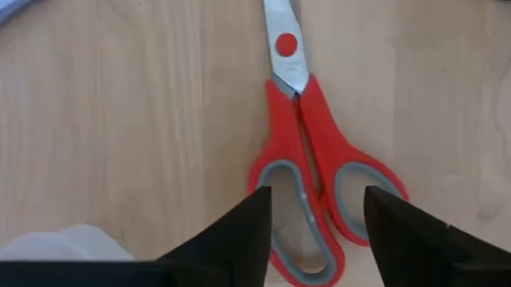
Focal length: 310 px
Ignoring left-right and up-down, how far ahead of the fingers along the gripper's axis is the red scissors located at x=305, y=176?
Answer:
Around 3.2 cm to go.
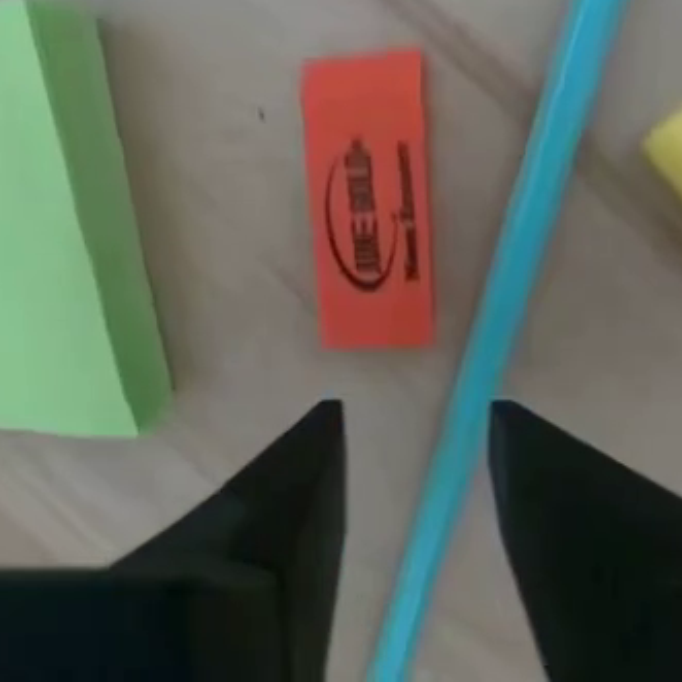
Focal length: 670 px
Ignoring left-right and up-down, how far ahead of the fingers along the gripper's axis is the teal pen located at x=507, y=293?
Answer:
Around 1.1 cm to go.
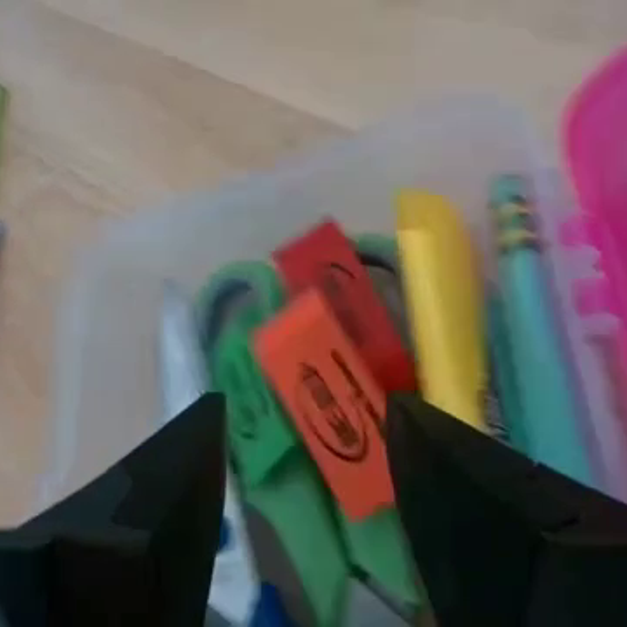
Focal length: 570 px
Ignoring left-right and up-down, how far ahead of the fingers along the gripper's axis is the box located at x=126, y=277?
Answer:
Around 10.8 cm to go.
